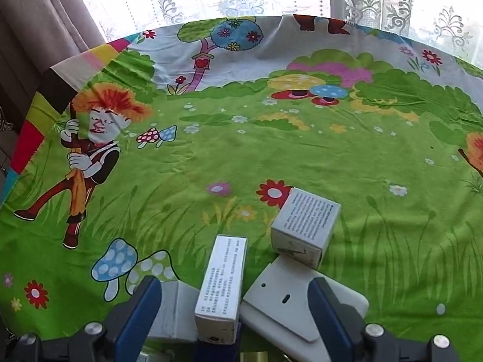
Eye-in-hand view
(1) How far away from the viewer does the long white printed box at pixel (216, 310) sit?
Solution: 5.2 inches
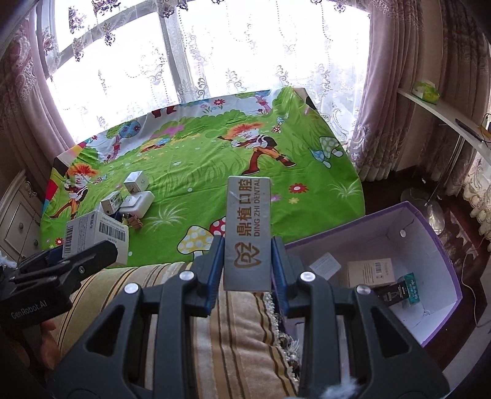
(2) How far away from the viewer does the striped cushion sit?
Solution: 4.6 inches
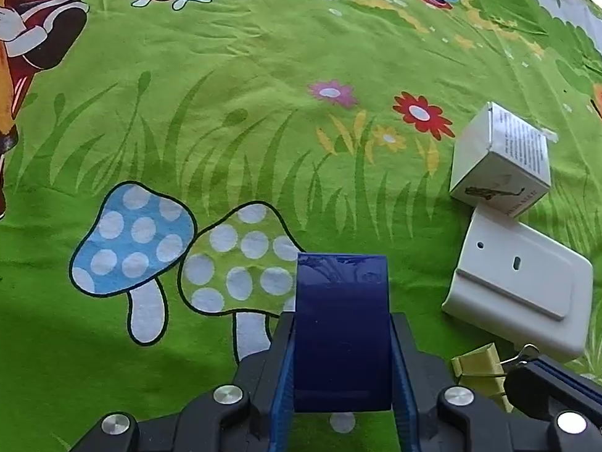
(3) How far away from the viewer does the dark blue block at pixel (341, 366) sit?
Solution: 4.0 inches
